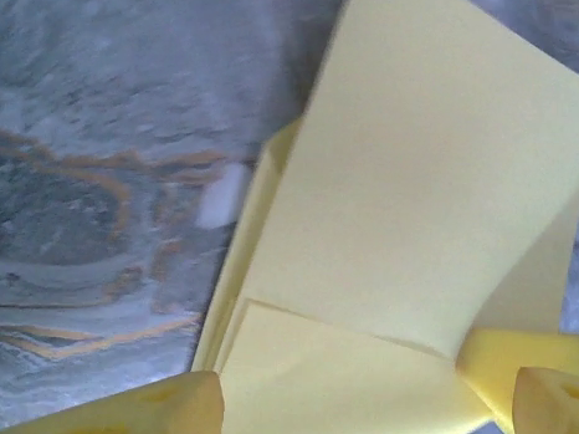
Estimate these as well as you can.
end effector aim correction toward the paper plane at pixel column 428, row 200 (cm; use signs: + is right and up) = (+1.9, +1.2)
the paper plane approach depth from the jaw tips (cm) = 6.5
